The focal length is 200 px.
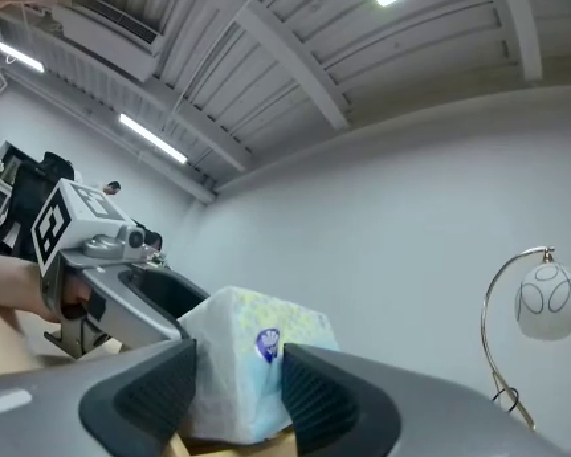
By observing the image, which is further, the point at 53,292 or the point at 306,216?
the point at 306,216

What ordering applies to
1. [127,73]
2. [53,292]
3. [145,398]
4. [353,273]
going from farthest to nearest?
[127,73]
[353,273]
[53,292]
[145,398]

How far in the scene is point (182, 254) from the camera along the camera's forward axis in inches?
143.67

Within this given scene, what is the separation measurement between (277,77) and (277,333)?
8.502ft

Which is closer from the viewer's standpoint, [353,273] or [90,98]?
[353,273]

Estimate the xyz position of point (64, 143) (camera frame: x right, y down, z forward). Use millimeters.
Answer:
(-4289, -1904, 2355)

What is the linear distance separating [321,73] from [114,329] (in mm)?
2367

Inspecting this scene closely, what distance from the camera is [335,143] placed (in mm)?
2161

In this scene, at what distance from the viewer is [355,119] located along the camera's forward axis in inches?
79.25

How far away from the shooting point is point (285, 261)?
1.839 metres

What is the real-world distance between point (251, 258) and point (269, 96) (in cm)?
198.9

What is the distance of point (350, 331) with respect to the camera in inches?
45.94

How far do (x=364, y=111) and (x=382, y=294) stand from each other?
5.911 ft

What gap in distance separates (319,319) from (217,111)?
3265 millimetres

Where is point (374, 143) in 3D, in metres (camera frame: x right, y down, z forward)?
(0.849, -0.787, 1.826)

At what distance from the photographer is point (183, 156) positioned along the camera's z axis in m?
2.856

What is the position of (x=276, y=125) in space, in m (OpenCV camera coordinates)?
(-0.084, -1.437, 2.670)

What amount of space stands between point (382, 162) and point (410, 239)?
2.478 feet

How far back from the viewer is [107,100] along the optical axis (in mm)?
2539

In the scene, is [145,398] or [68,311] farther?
[68,311]

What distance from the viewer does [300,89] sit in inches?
82.51

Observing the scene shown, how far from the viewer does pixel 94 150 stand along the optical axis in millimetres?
2830

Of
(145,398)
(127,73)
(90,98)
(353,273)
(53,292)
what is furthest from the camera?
(90,98)
